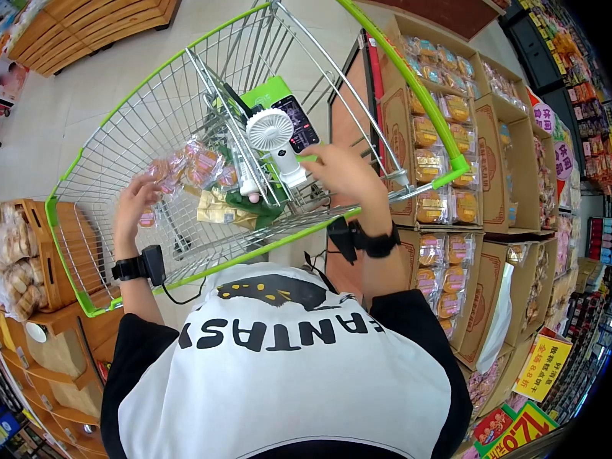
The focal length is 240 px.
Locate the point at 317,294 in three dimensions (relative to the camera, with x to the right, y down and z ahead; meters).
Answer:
(0.019, 0.101, 0.358)

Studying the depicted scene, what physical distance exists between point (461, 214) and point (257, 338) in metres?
0.572

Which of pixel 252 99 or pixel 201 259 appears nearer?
pixel 252 99

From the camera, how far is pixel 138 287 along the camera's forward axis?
0.315m

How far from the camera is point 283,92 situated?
1.744 ft

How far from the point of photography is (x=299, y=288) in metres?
0.358

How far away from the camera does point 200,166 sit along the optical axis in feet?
2.432

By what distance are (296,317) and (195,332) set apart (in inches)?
4.29

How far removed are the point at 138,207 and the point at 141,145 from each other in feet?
1.334

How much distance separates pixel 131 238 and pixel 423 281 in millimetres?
655

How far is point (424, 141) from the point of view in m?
0.516

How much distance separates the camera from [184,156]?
73.3 cm

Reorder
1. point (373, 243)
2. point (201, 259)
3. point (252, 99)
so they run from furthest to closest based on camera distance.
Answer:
point (201, 259) → point (252, 99) → point (373, 243)

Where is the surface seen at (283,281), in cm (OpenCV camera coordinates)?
(-3.4, 8.1, 35.8)

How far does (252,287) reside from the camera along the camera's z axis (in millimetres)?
312

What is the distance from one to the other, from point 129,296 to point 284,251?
0.982 metres

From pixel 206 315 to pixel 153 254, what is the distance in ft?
0.621

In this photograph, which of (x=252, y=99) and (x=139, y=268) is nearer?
(x=139, y=268)

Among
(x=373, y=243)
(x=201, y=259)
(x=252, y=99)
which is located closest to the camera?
(x=373, y=243)

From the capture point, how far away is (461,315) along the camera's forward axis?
58.3 cm

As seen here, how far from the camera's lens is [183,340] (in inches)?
7.75

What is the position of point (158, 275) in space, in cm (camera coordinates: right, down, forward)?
(-25.1, 8.3, 34.2)
